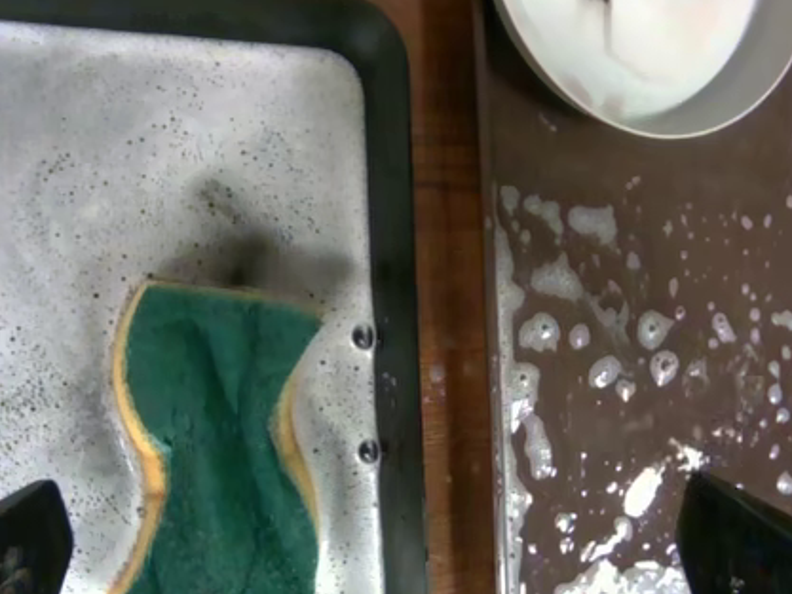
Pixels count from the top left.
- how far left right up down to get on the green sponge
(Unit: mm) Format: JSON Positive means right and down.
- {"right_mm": -55, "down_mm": 107}
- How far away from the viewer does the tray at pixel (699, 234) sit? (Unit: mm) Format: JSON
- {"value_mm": 315}
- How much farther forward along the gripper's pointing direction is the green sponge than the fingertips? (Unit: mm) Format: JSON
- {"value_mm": 75}
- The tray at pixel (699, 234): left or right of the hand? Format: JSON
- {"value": "right"}
